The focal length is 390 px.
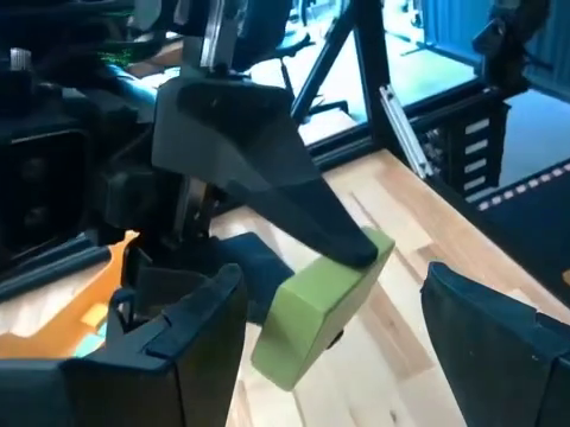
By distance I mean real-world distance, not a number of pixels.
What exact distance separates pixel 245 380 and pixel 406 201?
0.315 m

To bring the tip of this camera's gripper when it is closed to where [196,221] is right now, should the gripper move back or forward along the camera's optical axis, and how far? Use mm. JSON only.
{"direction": "forward", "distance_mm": 59}

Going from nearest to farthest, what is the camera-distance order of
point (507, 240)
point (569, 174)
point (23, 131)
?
point (23, 131) → point (507, 240) → point (569, 174)

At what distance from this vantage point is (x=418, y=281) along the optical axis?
0.426 m

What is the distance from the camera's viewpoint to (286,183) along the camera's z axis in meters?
0.125

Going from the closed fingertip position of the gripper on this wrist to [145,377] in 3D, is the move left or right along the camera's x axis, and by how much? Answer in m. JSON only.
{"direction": "left", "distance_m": 0.032}

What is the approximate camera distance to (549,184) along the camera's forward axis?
63.19 inches

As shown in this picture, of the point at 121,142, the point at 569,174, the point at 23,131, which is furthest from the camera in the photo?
the point at 569,174

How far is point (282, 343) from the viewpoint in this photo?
102 millimetres

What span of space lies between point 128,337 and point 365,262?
70mm

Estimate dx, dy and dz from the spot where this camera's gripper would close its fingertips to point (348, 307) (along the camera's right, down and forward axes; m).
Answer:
(0.005, 0.007, 0.003)

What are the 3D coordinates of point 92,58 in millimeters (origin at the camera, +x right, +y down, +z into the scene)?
(-86, -69, 175)

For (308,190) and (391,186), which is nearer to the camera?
(308,190)

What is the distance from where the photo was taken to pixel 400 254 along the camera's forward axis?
0.463 metres

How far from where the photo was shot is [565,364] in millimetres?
54

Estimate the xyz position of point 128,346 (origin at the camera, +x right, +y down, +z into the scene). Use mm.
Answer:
(-25, 21, 62)

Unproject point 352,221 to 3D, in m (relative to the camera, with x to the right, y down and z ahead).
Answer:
(0.022, 0.003, 0.125)

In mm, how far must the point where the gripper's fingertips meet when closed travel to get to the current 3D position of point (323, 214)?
24

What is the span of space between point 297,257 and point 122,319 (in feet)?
1.152

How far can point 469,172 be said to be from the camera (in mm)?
718

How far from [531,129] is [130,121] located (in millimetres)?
2267

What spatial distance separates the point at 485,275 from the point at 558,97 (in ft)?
7.359

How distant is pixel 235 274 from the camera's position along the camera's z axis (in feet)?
0.320

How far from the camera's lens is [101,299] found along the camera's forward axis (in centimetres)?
50.9

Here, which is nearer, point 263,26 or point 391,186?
point 263,26

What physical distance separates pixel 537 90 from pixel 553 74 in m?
0.150
